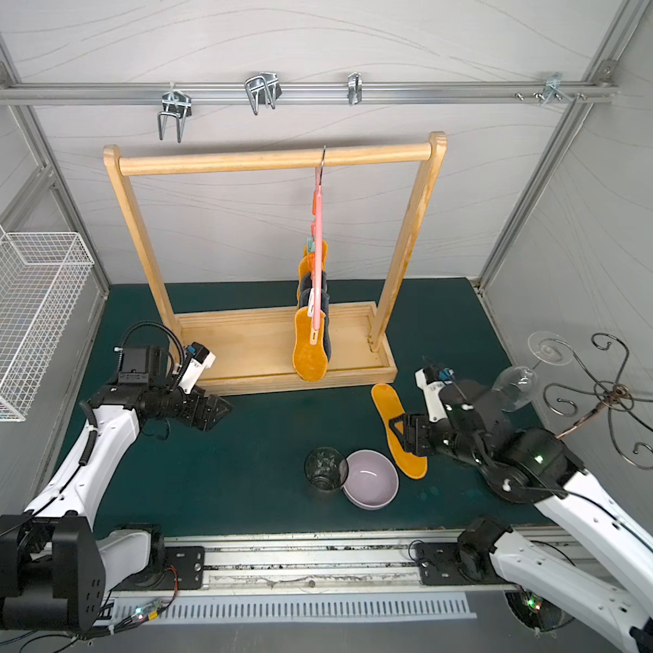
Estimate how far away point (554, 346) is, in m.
0.681
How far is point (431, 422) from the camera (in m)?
0.652
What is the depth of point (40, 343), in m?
0.648
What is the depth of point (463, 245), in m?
1.168
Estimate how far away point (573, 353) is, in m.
0.675
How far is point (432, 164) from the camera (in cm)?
65.6
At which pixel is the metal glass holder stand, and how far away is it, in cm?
(616, 396), 63.0 cm
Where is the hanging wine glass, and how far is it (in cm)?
(549, 347), 68.0 cm
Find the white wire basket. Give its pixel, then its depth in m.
(20, 293), 0.776 m
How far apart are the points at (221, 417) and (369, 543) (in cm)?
38.8
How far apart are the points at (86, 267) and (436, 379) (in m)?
0.695
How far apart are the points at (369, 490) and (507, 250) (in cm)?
79.5
